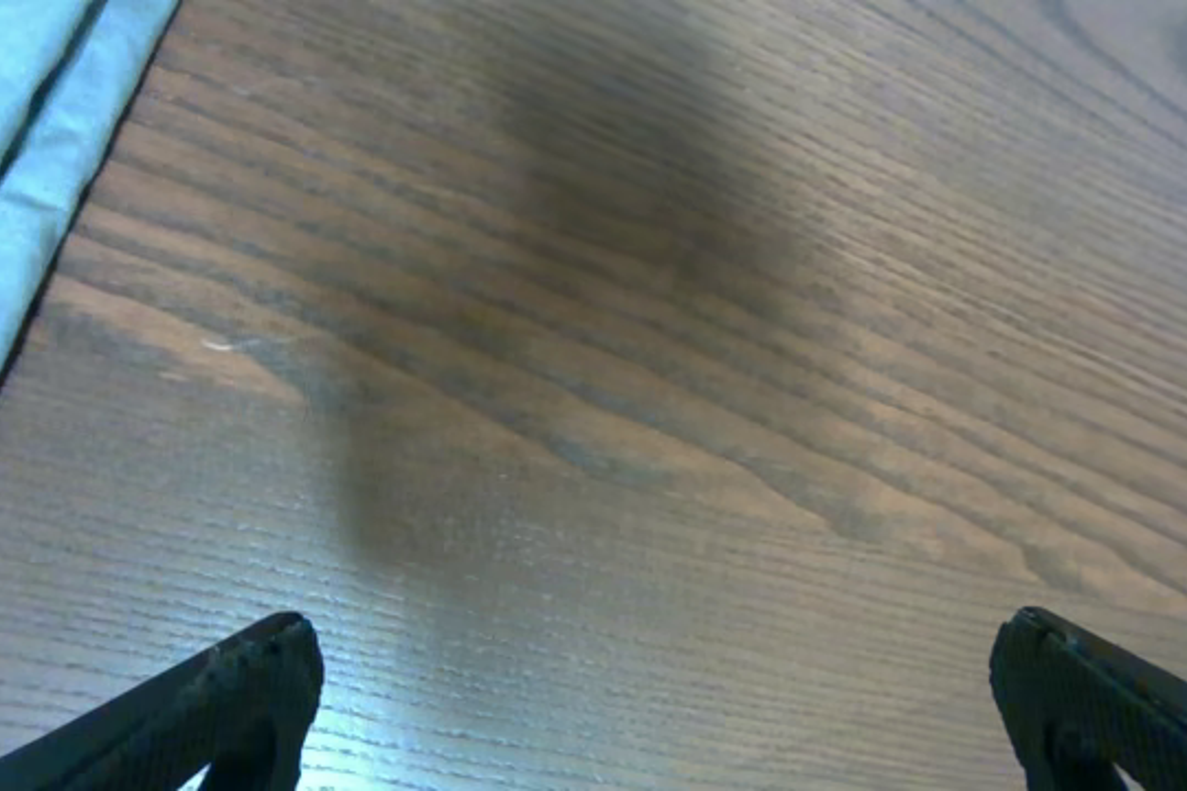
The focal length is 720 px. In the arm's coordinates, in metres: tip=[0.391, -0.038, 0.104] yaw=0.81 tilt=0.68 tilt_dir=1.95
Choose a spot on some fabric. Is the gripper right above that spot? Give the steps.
Fabric: at (51, 56)
Spot straight below the gripper: (526, 573)
Gap right in the image ≈ -0.121 m
Gap up in the image ≈ 0.125 m
Image right, in the arm's axes = (cos(yaw), sin(yaw)) = (cos(0.81), sin(0.81)) = (0.689, 0.724)
Image up, in the arm's axes = (-sin(yaw), cos(yaw)) = (-0.724, 0.689)
Move = gap right * image right + gap up * image up = -0.121 * (0.689, 0.724) + 0.125 * (-0.724, 0.689) = (-0.174, -0.001) m
Goal = tip + move = (0.391, -0.038) + (-0.174, -0.001) = (0.217, -0.039) m
Distance to move = sqrt((-0.174)^2 + (-0.001)^2) = 0.174 m
Lined up (within 0.02 m)? 0.174 >= 0.02, so no
